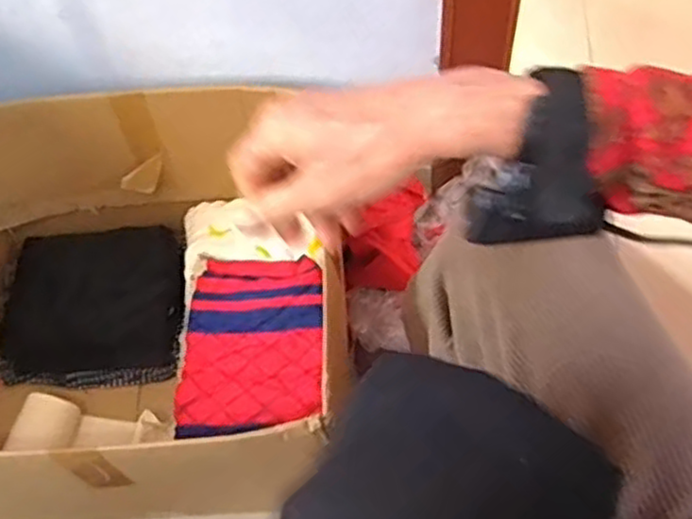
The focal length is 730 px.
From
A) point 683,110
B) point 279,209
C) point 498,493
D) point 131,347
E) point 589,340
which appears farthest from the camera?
point 131,347

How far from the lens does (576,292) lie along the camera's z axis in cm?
50.9

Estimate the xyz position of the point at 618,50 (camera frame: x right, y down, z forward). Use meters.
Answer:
(0.461, -0.354, 1.217)

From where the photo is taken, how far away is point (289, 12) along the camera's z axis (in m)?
0.79

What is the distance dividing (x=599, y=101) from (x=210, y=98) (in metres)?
0.63

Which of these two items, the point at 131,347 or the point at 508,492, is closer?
the point at 508,492

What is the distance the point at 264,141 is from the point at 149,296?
0.68 m

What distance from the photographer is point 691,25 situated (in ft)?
3.82

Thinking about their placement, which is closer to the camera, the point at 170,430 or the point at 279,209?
the point at 279,209

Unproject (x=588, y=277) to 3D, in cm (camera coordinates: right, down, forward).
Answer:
(17.0, 1.3, 50.6)

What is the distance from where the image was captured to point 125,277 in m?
1.01

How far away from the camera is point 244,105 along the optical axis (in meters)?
0.87

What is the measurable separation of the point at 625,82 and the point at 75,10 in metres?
0.70

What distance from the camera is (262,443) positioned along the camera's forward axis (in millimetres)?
661

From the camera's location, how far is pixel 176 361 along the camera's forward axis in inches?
36.41

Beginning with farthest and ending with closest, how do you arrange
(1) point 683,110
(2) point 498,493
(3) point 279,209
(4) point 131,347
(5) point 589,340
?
(4) point 131,347, (5) point 589,340, (3) point 279,209, (1) point 683,110, (2) point 498,493

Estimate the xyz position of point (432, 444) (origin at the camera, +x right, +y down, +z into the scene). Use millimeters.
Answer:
(30, 65, 253)

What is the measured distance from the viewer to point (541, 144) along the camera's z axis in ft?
1.07

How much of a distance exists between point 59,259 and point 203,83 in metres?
0.34

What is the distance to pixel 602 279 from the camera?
0.50 meters

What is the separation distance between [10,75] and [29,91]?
0.093 feet

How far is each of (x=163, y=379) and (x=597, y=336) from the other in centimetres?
62.4
